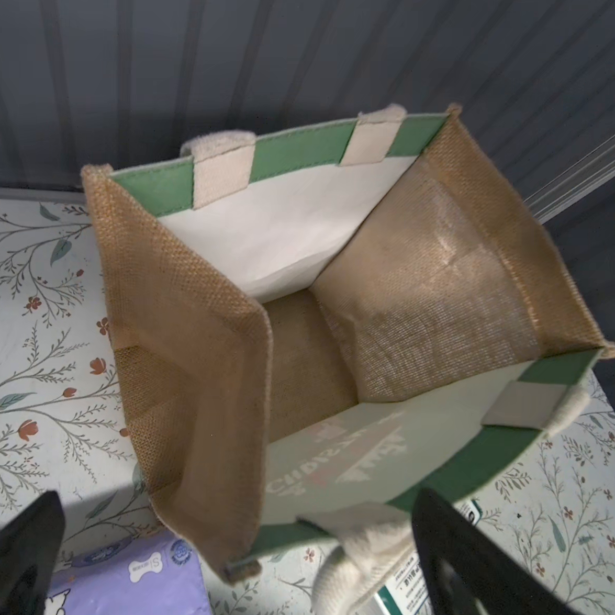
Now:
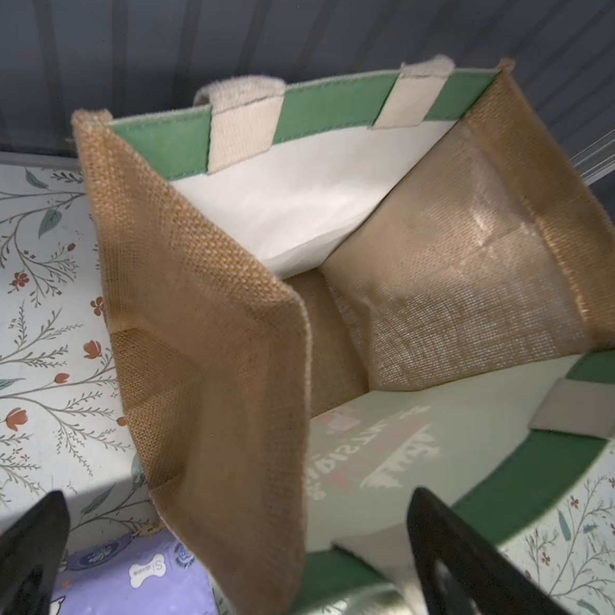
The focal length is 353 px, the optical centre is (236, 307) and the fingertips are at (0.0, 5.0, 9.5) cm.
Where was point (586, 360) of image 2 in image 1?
[536, 365]
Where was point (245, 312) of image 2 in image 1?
[223, 323]
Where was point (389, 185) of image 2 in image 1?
[363, 212]
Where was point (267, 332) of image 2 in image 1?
[243, 340]
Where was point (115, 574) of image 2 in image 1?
[116, 570]
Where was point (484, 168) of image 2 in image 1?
[444, 196]
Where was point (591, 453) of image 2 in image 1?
[526, 441]
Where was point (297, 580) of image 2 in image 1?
[254, 532]
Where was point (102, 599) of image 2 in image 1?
[104, 592]
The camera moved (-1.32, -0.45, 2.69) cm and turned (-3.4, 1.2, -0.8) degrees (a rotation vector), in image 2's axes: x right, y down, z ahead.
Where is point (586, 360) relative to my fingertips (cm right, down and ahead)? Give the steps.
Match in image 1: (536, 365)
Lens distortion: small
With the camera's turn undone = (536, 365) rotated by (3.4, -1.2, 0.8) degrees = (520, 347)
Disparity in x = 520 - 586 = -66 px
Pixels from centre = 520 - 236 = 284 px
Depth = (focal length * move right - pixels from centre * move ahead) / disparity = (353 * (-1.32) - 284 * 2.69) / (-66) = (-465.96 - 763.96) / (-66) = -1229.92 / (-66) = 18.6 cm
Right of the camera: about 18.5 cm
Down from the camera: about 2.6 cm
From the fingertips = (right, down, depth) - fingertips = (18.5, 2.6, 18.6) - (0.0, 5.0, 9.5) = (18.5, -2.4, 9.1) cm
Between the fingers? no
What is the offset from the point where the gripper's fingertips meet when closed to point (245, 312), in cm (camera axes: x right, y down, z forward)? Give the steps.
Match in image 1: (223, 323)
Lens distortion: small
With the camera's turn undone = (223, 323) rotated by (3.4, -1.2, 0.8) degrees = (216, 302)
Disparity in x = 216 - 245 = -29 px
Pixels from centre = 216 - 236 = -20 px
Depth = (focal length * move right - pixels from centre * move ahead) / disparity = (353 * (-1.32) - (-20) * 2.69) / (-29) = (-465.96 - (-53.8)) / (-29) = -412.16 / (-29) = 14.2 cm
Right of the camera = (x - centre x) * depth / focal length = (245 - 236) * 14.2 / 353 = 0.4 cm
Down from the camera = (y - centre y) * depth / focal length = (312 - 307) * 14.2 / 353 = 0.2 cm
From the fingertips = (right, down, depth) - fingertips = (0.4, 0.2, 14.2) - (0.0, 5.0, 9.5) = (0.4, -4.8, 4.7) cm
Between the fingers? no
